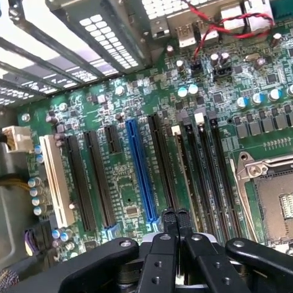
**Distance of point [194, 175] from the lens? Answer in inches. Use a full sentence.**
The camera sees point [194, 175] at a depth of 8.2 inches.

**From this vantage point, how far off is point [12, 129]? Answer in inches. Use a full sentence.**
The camera is separated from point [12, 129] by 8.8 inches.

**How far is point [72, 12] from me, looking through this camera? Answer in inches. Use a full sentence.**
In this image, the depth of point [72, 12] is roughly 4.8 inches.

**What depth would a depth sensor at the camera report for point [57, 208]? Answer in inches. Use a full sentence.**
The distance between the lens and point [57, 208] is 8.8 inches.

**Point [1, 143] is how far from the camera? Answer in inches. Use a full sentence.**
In camera coordinates, point [1, 143] has a depth of 9.2 inches.

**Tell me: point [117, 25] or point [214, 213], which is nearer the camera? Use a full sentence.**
Of point [117, 25] and point [214, 213], the shallower in depth is point [117, 25].

